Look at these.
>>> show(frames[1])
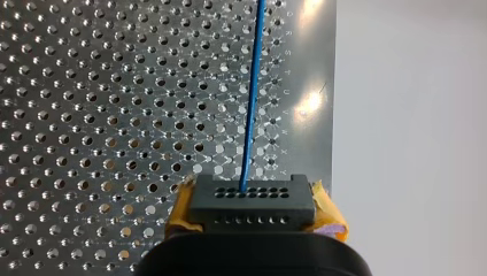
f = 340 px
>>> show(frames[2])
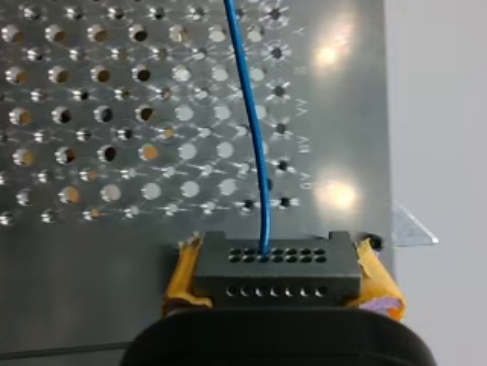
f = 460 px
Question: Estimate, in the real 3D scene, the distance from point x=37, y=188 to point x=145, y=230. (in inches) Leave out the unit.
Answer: 2

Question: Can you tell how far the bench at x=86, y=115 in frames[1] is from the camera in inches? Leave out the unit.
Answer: 13

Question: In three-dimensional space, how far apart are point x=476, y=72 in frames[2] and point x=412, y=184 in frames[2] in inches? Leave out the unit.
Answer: 3

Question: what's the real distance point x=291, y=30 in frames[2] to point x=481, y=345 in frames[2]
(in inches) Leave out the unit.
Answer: 9

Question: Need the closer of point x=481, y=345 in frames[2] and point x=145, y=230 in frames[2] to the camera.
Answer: point x=145, y=230 in frames[2]

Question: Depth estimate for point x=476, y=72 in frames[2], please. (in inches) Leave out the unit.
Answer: 11

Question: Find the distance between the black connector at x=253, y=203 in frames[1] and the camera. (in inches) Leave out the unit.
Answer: 4

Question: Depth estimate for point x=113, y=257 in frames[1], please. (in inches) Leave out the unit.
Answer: 12

